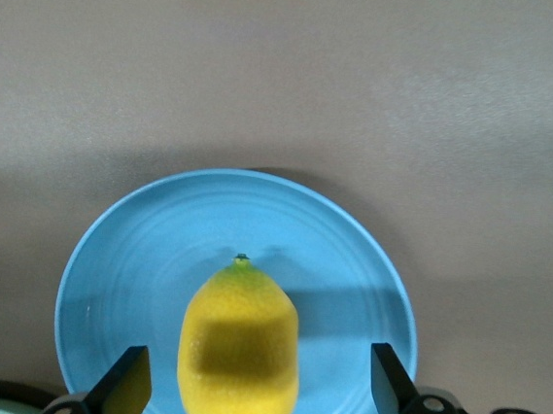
Tell me the distance between the camera and point (85, 268). Reply in plain English.
The estimated depth of point (85, 268) from the camera is 8.1 in.
Between the yellow lemon at (237, 358) and the blue plate at (353, 270), what's the distance? Reply in plain English.
The straight-line distance between the yellow lemon at (237, 358) and the blue plate at (353, 270) is 2.9 in.
Check whether the distance from the camera to the blue plate at (353, 270) is below 6 in. True or false?
False.
Is the yellow lemon at (237, 358) in front of point (96, 277), as seen from the camera? True or false?
True.
Roughly how far is point (380, 86) from point (337, 182) in the actual scene? Reply in plain English.
The straight-line distance between point (380, 86) and point (337, 182) is 2.1 in.
